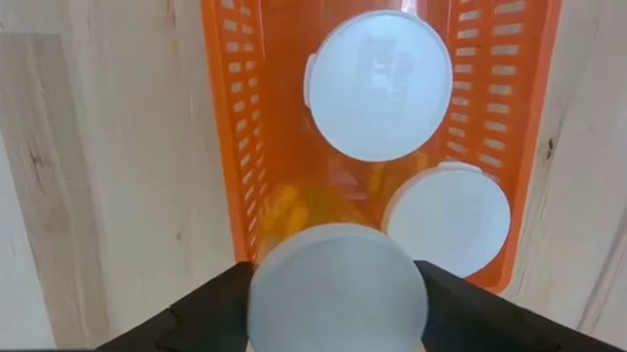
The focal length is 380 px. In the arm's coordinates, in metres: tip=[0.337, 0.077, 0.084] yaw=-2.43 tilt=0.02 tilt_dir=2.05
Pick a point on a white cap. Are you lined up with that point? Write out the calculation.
White cap: pixel (379, 68)
Spot straight below the gripper: (333, 273)
Gap right in the image ≈ 0.014 m
Gap up in the image ≈ 0.056 m
Image right, in the arm's axes = (cos(yaw), sin(yaw)) = (cos(-2.43), sin(-2.43)) = (-0.757, -0.653)
Image up, in the arm's axes = (-sin(yaw), cos(yaw)) = (0.653, -0.757)
Move = gap right × image right + gap up × image up = 0.014 × (-0.757, -0.653) + 0.056 × (0.653, -0.757) = (0.026, -0.052) m
New position = tip + move = (0.337, 0.077) + (0.026, -0.052) = (0.363, 0.025) m
Length of the move = √(0.026² + (-0.052)²) = 0.058 m
Lined up (within 0.02 m)? 0.058 ≥ 0.02, so no
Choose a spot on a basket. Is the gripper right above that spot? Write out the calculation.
Basket: pixel (265, 34)
Spot straight below the gripper: (333, 273)
Gap right in the image ≈ -0.026 m
Gap up in the image ≈ 0.070 m
Image right, in the arm's axes = (cos(yaw), sin(yaw)) = (cos(-2.43), sin(-2.43)) = (-0.757, -0.653)
Image up, in the arm's axes = (-sin(yaw), cos(yaw)) = (0.653, -0.757)
Move = gap right × image right + gap up × image up = -0.026 × (-0.757, -0.653) + 0.070 × (0.653, -0.757) = (0.065, -0.036) m
New position = tip + move = (0.337, 0.077) + (0.065, -0.036) = (0.402, 0.041) m
Length of the move = √(0.065² + (-0.036)²) = 0.074 m
Lined up (within 0.02 m)? 0.074 ≥ 0.02, so no
